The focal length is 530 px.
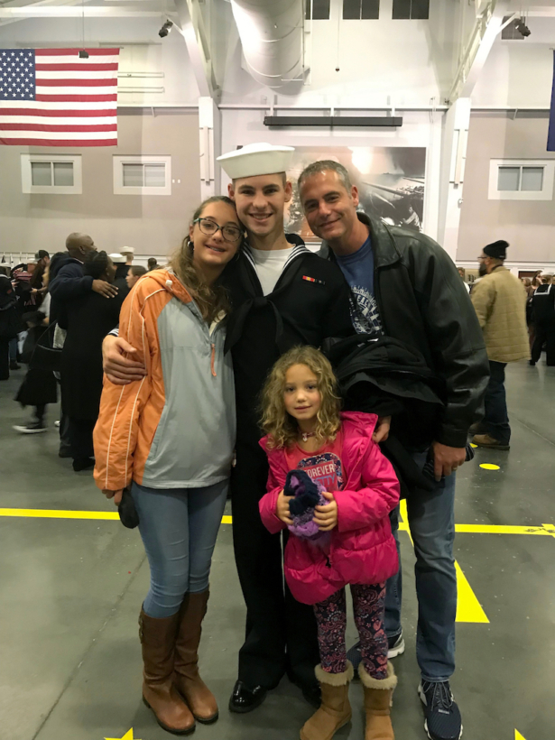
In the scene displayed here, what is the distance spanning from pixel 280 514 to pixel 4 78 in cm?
1102

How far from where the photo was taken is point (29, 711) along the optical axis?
6.74 ft

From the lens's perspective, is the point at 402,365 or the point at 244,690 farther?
the point at 244,690

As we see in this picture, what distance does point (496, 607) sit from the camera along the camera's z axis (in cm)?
273

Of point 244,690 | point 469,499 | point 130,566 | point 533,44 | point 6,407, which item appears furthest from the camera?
point 533,44

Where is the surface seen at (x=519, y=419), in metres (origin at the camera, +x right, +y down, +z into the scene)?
(2.99, 0.61, 6.59)

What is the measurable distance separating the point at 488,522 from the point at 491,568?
67 centimetres

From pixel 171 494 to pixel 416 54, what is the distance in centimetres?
1314

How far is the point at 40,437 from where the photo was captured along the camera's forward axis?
555 centimetres

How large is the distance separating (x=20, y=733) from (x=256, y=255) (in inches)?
76.7

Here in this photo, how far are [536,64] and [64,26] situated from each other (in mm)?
11206

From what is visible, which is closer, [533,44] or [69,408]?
[69,408]

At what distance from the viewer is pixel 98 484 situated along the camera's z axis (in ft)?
5.92

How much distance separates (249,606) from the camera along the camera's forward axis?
2096 millimetres

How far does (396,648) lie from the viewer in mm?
2377

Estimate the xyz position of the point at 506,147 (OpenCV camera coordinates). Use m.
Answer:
(5.56, -5.40, 12.93)

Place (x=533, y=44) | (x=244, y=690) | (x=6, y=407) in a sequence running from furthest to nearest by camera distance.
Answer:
(x=533, y=44)
(x=6, y=407)
(x=244, y=690)

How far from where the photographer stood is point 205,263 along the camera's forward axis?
1.81 m

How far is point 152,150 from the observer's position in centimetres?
1305

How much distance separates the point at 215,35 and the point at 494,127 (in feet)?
22.5

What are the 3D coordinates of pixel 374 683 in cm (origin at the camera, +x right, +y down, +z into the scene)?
(34, 110, 188)

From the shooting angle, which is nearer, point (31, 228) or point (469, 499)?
point (469, 499)

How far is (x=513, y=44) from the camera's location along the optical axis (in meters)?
12.4
